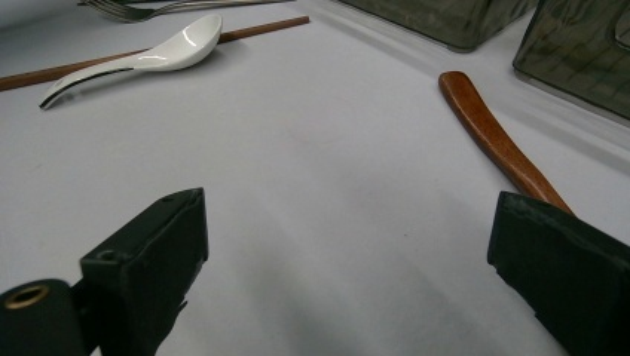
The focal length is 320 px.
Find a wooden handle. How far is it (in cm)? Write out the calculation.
Pixel: (495, 137)
Opposite edges: (489, 158), (511, 140)
Size in the image = √((511 − 489)² + (158 − 140)²) = 28 px
Physical size ≈ 1.3 cm
Depth = focal length × physical size ÷ size in the image = 320 × 1.3 ÷ 28 = 14.9 cm
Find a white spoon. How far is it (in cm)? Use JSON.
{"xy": [150, 55], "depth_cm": 22.2}
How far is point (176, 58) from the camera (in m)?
0.218
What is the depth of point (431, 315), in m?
0.112
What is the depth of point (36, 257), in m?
0.145
